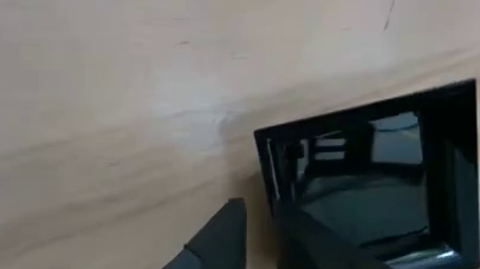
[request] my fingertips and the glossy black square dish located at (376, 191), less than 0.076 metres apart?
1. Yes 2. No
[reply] 1. Yes
